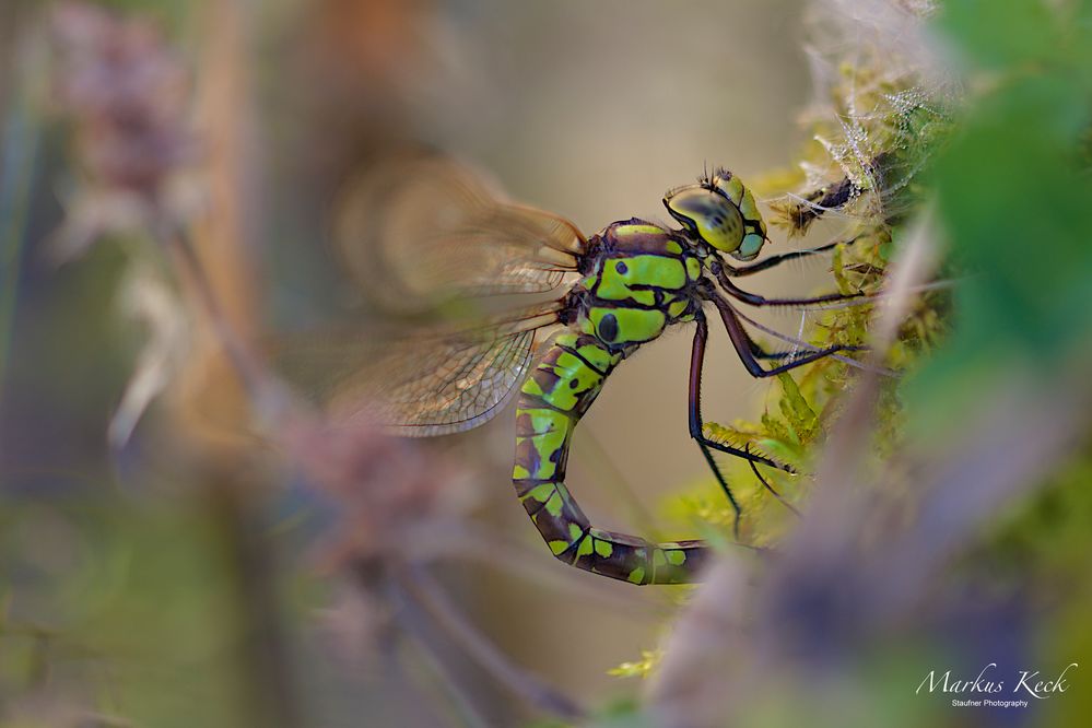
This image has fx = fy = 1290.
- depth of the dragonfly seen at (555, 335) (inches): 6
